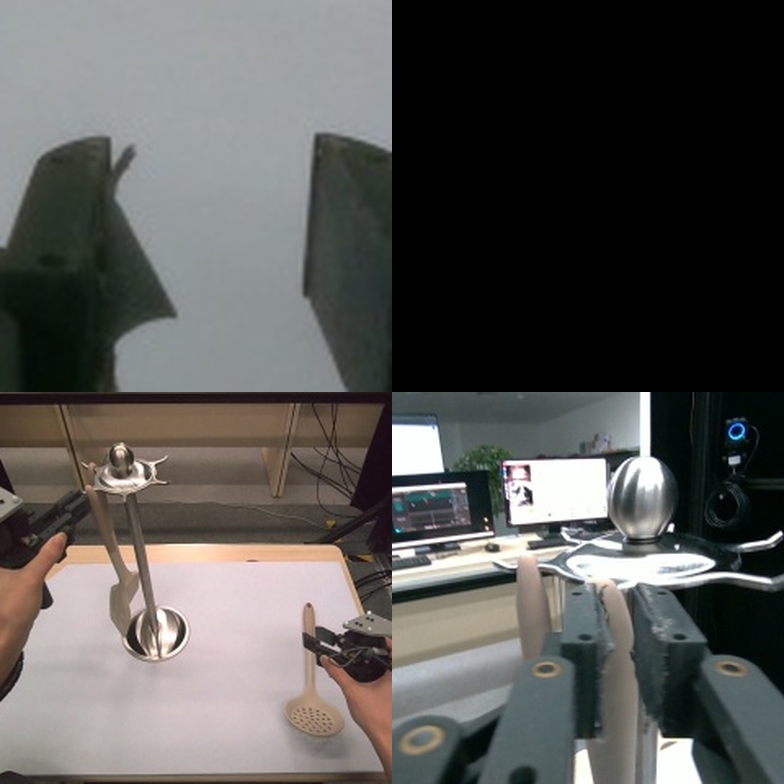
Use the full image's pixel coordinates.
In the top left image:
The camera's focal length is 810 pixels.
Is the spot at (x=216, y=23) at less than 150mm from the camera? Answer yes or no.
No.
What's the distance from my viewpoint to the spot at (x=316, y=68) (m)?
0.333m.
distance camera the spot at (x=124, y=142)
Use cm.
31.0cm.
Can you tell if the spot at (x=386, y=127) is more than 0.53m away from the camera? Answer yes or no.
No.
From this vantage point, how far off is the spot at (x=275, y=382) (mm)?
248mm.
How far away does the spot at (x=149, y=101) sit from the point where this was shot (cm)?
32.4cm.
